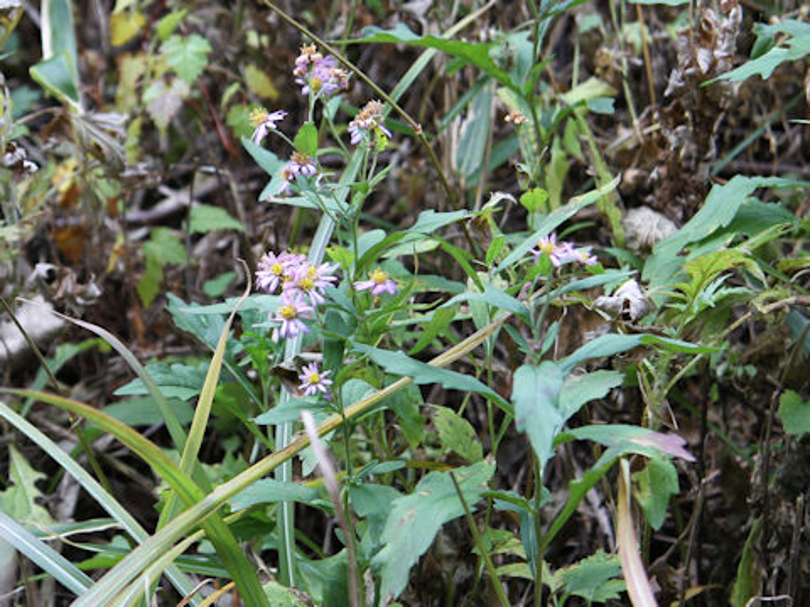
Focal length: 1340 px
From this photo, how wide is the pale purple aster flower @ <313, 280>?
Answer: 0.028 meters
how long the green foliage @ <424, 521> is?
Answer: 0.081 meters
